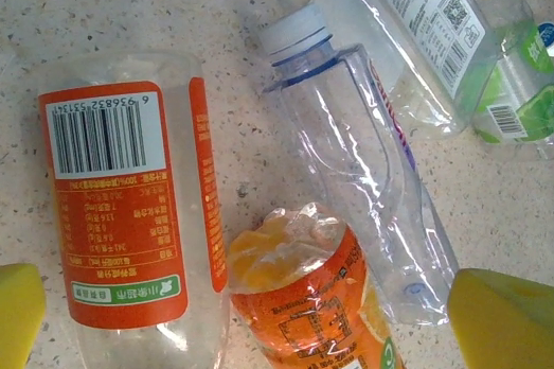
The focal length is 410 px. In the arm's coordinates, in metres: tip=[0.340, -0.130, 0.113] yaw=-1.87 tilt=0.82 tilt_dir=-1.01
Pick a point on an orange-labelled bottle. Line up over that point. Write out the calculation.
Orange-labelled bottle: at (128, 200)
Spot straight below the gripper: (170, 261)
Offset right in the image ≈ -0.014 m
Offset up in the image ≈ 0.019 m
Image right, in the arm's axes = (cos(yaw), sin(yaw)) = (cos(-1.87), sin(-1.87)) = (-0.295, -0.956)
Image up, in the arm's axes = (-sin(yaw), cos(yaw)) = (0.956, -0.295)
Move = offset right × image right + offset up × image up = -0.014 × (-0.295, -0.956) + 0.019 × (0.956, -0.295) = (0.022, 0.008) m
Target = tip + move = (0.340, -0.130) + (0.022, 0.008) = (0.362, -0.122) m
Length of the move = √(0.022² + 0.008²) = 0.023 m
Lined up already (within 0.02 m)? 0.023 ≥ 0.02, so no
